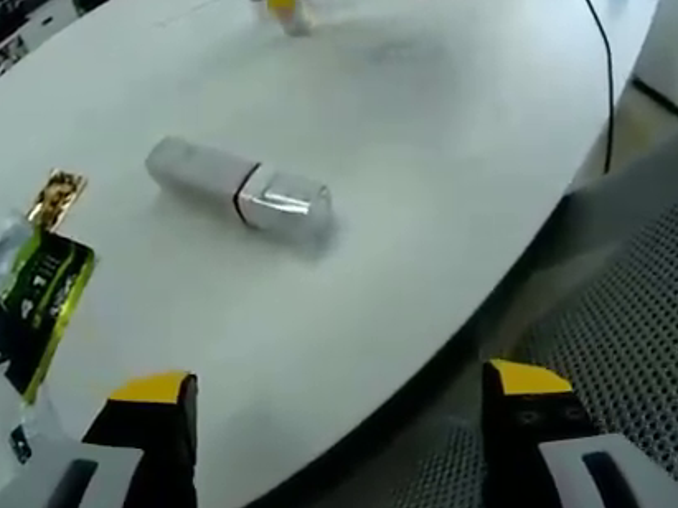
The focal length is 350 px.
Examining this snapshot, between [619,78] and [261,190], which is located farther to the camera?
[619,78]

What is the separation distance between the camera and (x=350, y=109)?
0.24m

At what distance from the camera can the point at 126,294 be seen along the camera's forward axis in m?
0.18

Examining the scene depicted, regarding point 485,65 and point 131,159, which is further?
point 485,65

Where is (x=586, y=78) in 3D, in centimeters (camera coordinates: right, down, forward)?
(25.0, -16.7, 25.2)

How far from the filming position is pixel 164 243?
0.628 feet

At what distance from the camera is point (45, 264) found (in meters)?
0.19

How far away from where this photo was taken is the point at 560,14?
342 mm

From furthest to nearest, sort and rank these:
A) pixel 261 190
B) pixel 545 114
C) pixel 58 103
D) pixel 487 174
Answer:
1. pixel 58 103
2. pixel 545 114
3. pixel 487 174
4. pixel 261 190

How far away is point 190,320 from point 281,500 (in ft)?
0.32

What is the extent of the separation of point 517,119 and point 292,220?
0.601 ft

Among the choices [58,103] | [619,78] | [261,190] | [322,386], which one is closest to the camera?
[322,386]

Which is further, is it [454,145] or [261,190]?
[454,145]

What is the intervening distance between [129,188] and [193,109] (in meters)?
0.09

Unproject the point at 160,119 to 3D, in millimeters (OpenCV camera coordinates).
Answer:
(-155, -112, 258)

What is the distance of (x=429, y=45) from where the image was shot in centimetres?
28.5

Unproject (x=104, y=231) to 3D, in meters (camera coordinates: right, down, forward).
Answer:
(-0.160, -0.010, 0.201)

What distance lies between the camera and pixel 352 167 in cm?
20.9

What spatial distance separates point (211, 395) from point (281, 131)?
0.17 metres

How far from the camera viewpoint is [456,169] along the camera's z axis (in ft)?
0.66

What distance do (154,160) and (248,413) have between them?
15.5 centimetres

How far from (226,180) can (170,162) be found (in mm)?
46

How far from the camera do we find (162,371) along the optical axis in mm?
153
